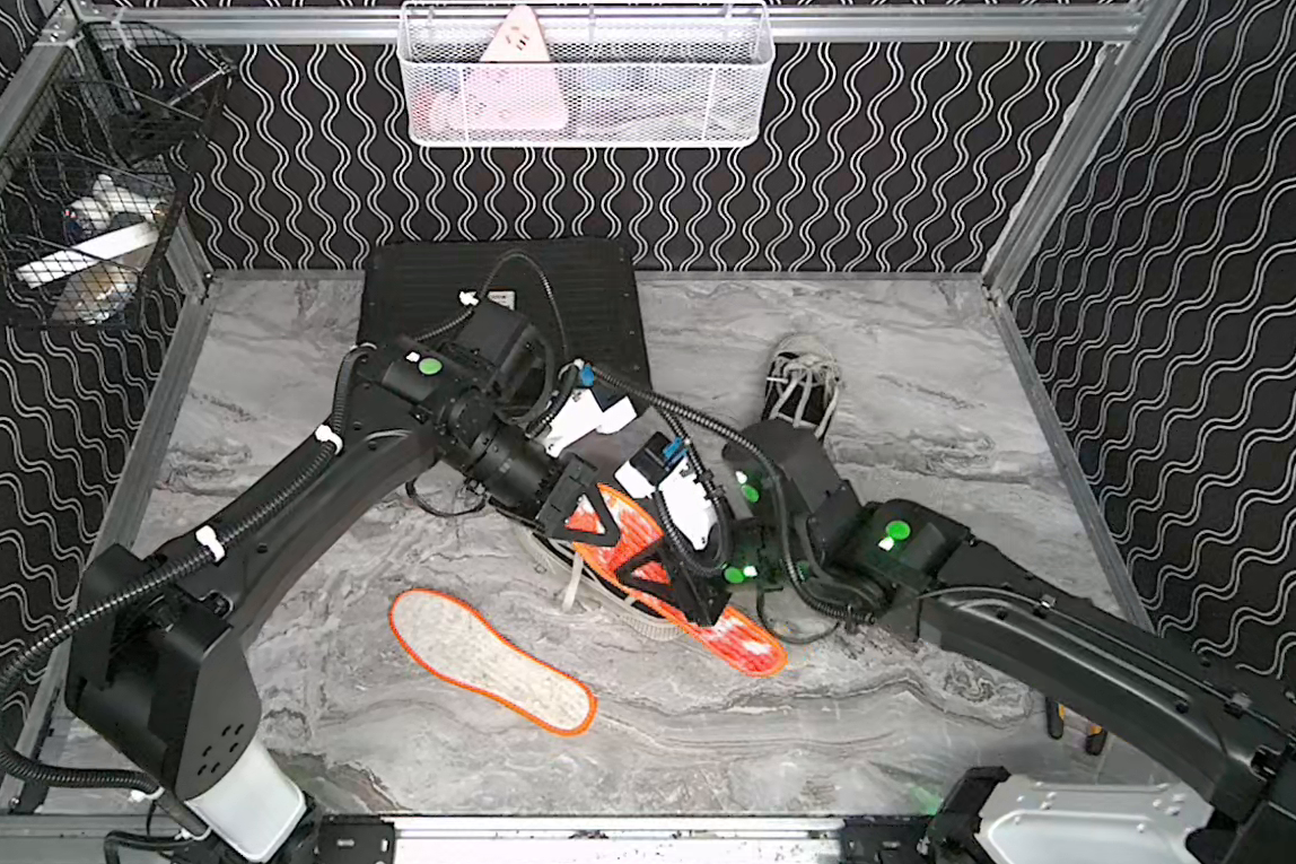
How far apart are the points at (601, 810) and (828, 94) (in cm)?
85.2
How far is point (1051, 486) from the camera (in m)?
1.015
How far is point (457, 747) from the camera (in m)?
0.831
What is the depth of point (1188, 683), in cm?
44.9
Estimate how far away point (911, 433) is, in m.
1.058
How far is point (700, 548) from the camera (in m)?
0.667
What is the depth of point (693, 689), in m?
0.866
